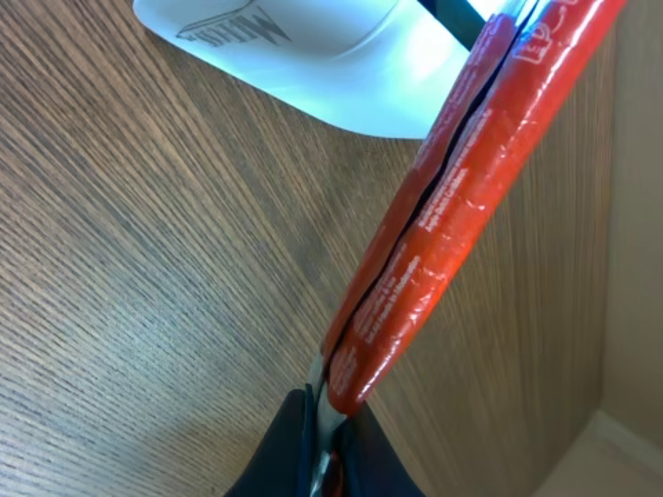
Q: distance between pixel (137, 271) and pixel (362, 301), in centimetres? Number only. 9.6
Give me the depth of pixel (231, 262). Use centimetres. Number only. 16.4
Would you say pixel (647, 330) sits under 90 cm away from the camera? Yep
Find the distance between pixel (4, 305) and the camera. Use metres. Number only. 0.123
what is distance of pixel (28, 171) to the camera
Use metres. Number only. 0.114
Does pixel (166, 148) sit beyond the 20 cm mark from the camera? Nope
